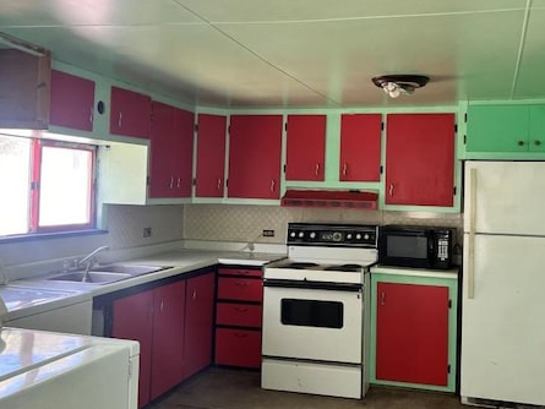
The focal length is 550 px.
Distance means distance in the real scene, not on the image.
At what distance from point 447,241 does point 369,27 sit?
2.29 m

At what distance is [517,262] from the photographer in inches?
142

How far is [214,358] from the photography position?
14.9 ft

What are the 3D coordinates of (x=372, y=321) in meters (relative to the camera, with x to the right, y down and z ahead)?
(0.76, 0.88, 4.13)

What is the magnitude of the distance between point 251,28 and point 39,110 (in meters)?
1.10

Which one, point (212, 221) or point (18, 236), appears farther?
point (212, 221)

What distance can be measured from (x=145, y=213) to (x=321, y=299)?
1.65m

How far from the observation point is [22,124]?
2.64 metres

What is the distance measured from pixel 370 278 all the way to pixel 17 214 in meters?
2.42

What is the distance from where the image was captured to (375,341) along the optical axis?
413 cm

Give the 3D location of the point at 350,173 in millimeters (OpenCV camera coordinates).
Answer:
(654, -260, 4540)

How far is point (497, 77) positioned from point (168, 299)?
255cm

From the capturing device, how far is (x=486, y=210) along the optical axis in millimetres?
3676

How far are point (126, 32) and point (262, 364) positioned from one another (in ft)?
8.49

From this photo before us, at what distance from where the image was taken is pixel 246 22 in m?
2.26

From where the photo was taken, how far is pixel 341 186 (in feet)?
15.0

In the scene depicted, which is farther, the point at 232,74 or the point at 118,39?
the point at 232,74

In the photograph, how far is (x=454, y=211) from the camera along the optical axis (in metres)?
4.21

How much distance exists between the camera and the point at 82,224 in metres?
4.02

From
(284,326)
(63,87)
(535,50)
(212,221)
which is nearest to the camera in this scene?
(535,50)

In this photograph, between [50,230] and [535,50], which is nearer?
[535,50]

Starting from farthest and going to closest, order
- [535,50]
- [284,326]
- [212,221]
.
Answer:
[212,221] > [284,326] > [535,50]

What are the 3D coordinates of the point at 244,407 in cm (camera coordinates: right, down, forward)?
(-18, 135, 378)
